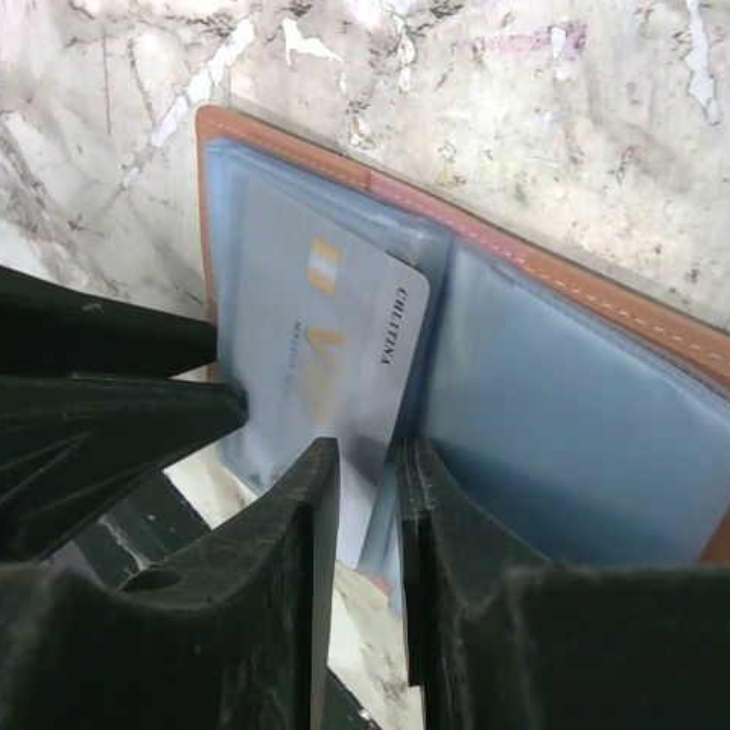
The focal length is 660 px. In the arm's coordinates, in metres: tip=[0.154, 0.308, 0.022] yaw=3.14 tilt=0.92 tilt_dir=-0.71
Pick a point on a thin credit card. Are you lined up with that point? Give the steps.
Thin credit card: at (321, 326)
Going straight down, the gripper lands at: (380, 446)
Gap right in the picture ≈ -0.016 m
Gap up in the picture ≈ 0.026 m
Picture right, in the arm's axes = (cos(yaw), sin(yaw)) = (cos(3.14), sin(3.14)) = (-1.000, 0.002)
Picture up, in the arm's axes = (-sin(yaw), cos(yaw)) = (-0.002, -1.000)
Move = gap right * picture right + gap up * picture up = -0.016 * (-1.000, 0.002) + 0.026 * (-0.002, -1.000) = (0.016, -0.026) m
Goal = tip + move = (0.154, 0.308) + (0.016, -0.026) = (0.170, 0.282) m
Length of the move = sqrt(0.016^2 + (-0.026)^2) = 0.031 m
Lined up (within 0.02 m)? 0.031 >= 0.02, so no
